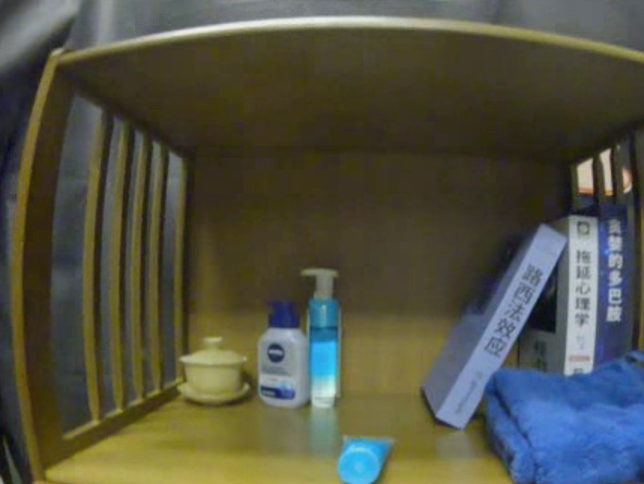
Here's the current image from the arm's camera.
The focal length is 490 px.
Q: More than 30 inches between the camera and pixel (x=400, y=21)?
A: no
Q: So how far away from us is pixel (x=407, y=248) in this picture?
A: 25.7 inches
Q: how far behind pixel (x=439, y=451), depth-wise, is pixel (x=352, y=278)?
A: 10.7 inches
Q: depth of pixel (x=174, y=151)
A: 24.8 inches
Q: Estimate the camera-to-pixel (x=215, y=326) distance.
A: 26.0 inches
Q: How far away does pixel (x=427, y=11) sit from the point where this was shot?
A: 30.1 inches
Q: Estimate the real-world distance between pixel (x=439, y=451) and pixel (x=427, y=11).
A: 30.9 inches
